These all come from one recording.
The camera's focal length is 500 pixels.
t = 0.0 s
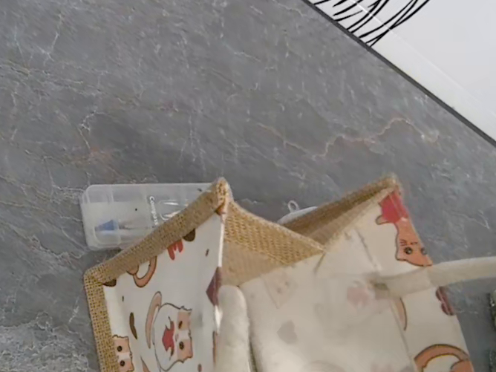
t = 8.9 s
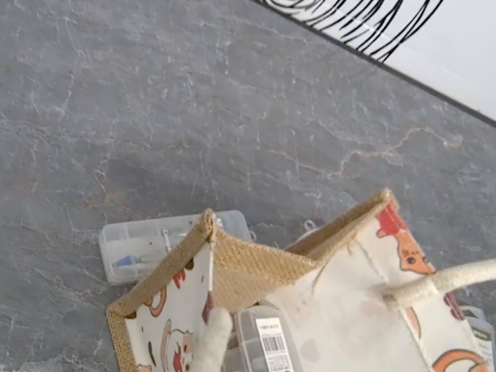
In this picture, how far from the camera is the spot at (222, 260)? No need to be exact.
26 cm
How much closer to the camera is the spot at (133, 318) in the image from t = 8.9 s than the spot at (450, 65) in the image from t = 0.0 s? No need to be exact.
35 cm
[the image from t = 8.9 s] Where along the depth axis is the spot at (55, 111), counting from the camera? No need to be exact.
40 cm
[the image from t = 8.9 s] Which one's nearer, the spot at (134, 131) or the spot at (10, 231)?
The spot at (10, 231)
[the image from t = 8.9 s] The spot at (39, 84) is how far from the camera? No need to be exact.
41 cm
